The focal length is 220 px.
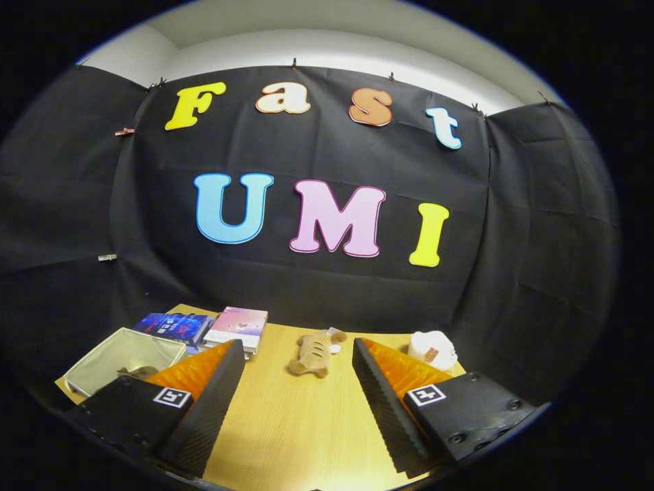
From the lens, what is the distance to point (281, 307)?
89.3 cm

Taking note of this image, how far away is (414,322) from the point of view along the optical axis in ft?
3.07

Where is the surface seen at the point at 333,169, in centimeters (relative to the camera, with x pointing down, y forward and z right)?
(-33.1, 80.8, 3.0)

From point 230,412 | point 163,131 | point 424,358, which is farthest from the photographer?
point 163,131

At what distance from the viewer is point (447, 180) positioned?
83.2 cm

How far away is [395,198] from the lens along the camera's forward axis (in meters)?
0.84

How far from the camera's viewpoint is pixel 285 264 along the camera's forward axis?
861 mm

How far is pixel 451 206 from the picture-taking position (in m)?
0.85

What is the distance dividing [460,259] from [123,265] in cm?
167.7

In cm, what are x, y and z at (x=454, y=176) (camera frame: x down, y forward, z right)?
(-34.6, 83.0, 56.5)

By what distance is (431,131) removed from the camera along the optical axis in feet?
2.59

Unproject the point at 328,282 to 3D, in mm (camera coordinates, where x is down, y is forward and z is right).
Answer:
(169, 879, 6)

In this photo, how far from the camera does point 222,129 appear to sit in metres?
0.76

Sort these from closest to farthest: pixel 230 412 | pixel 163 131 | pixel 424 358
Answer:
pixel 230 412
pixel 424 358
pixel 163 131

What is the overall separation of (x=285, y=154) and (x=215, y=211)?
0.38m

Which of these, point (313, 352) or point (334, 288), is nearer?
point (313, 352)

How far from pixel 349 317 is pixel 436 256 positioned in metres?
0.48

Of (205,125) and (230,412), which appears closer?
(230,412)

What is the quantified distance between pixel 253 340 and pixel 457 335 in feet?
3.26

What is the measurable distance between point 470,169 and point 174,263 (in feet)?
4.80

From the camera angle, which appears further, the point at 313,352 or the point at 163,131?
the point at 163,131

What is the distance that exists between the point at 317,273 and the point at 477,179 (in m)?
0.89

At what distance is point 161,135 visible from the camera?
755 mm
